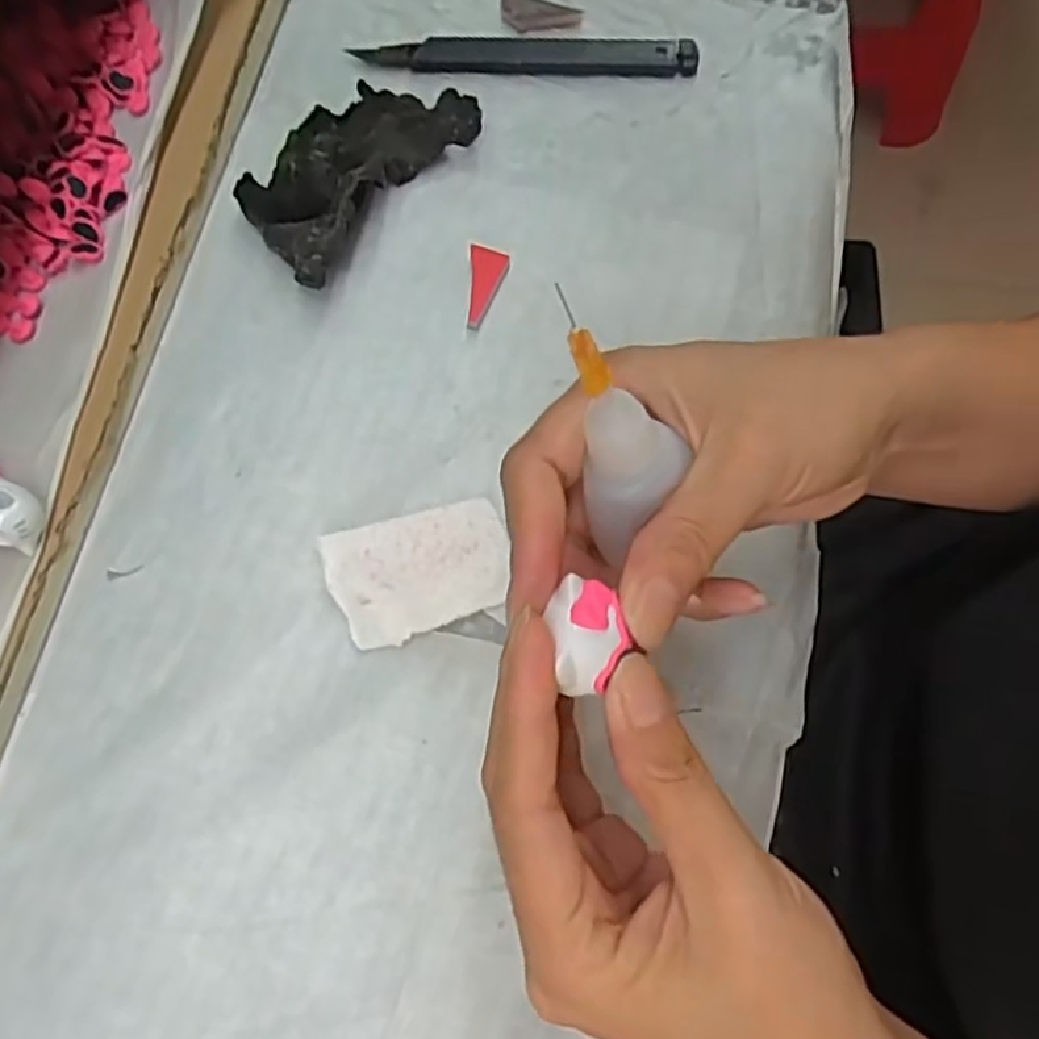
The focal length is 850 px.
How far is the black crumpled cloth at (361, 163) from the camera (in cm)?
34.4
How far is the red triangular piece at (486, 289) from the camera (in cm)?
33.3
